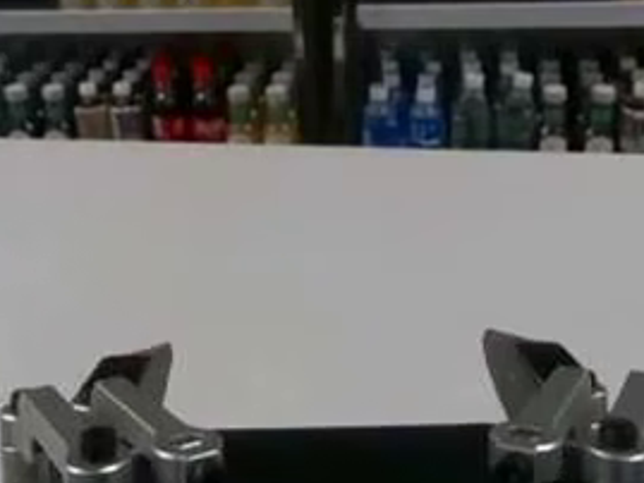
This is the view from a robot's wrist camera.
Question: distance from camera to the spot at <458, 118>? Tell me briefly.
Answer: About 135.0 cm from the camera.

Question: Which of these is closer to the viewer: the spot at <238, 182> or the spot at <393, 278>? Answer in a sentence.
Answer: That would be the spot at <393, 278>.

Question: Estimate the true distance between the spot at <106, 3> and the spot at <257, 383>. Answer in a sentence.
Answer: It's about 111.9 cm.

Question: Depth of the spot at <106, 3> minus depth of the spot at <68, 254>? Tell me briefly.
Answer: by 83.3 cm

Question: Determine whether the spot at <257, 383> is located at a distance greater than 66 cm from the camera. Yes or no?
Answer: no

